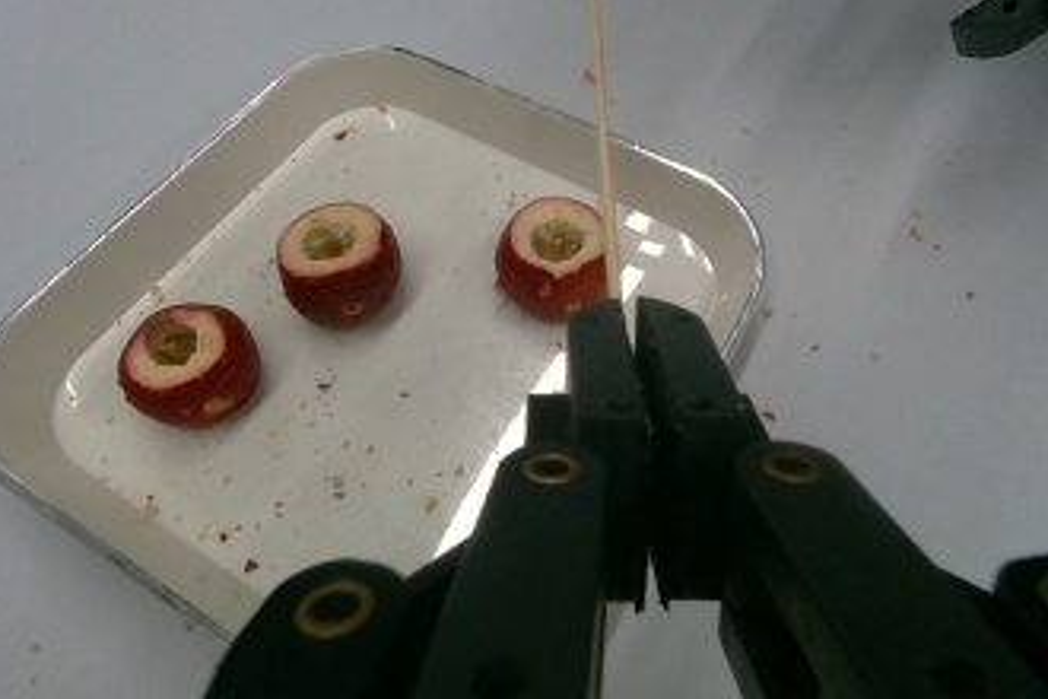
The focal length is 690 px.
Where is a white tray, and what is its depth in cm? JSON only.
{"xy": [344, 471], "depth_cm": 15.8}
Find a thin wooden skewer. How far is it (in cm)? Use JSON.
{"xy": [595, 4], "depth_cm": 24.7}
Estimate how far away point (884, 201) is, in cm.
20.7
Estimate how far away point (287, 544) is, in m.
0.150
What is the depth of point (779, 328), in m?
0.183
